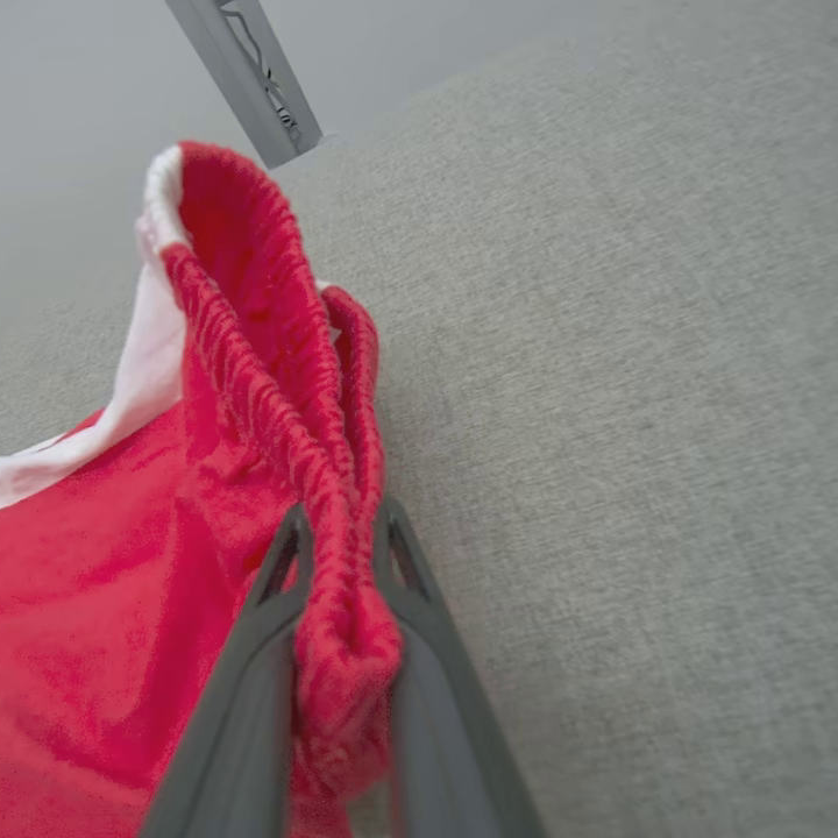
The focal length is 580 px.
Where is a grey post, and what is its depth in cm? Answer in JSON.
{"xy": [242, 71], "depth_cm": 52.1}
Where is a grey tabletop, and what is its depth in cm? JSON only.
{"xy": [757, 405], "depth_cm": 12.7}
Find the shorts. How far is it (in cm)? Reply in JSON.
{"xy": [33, 630], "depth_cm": 16.6}
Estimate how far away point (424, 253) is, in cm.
20.3
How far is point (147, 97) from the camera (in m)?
0.526
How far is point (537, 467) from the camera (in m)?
0.140
